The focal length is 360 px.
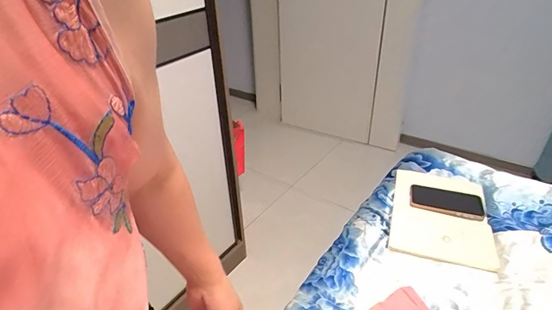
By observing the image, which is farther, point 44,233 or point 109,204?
point 109,204

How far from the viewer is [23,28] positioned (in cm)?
14.4

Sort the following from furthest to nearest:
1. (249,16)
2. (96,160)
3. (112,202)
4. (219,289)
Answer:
(249,16), (219,289), (112,202), (96,160)

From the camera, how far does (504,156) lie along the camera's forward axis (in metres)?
2.45

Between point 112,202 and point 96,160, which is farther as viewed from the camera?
point 112,202

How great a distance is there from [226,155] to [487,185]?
774mm

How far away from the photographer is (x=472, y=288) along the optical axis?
72.0 cm

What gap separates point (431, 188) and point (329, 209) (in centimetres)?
101.3

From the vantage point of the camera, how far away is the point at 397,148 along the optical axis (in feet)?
8.26

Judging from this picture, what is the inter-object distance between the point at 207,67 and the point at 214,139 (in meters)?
0.23

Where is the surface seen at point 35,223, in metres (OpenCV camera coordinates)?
(-0.100, 0.029, 0.144)

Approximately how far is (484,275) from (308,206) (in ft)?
4.31

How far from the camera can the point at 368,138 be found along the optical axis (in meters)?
2.55

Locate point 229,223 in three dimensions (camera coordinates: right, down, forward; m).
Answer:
(-0.179, 0.264, 1.363)

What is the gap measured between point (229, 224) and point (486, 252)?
0.85 meters

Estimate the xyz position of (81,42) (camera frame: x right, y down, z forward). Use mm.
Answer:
(-92, -53, 167)

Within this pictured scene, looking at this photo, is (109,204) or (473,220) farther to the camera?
(473,220)

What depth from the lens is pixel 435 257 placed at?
2.577 ft

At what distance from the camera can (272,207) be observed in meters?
2.11

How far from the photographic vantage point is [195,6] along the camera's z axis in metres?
0.97

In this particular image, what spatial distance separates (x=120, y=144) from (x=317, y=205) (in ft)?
6.09

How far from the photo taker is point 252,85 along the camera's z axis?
2777 millimetres

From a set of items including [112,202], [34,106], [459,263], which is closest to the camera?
[34,106]
